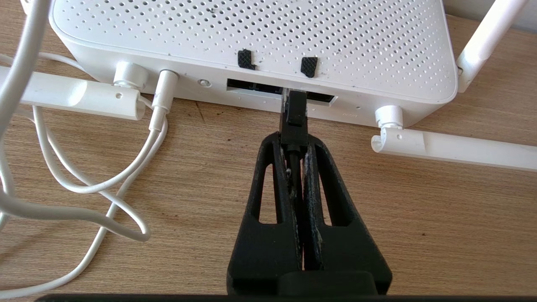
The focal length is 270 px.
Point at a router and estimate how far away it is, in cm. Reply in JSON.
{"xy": [237, 45], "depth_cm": 13.0}
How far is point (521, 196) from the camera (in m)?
0.183
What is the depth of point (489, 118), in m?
0.202
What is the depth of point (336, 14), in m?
0.145
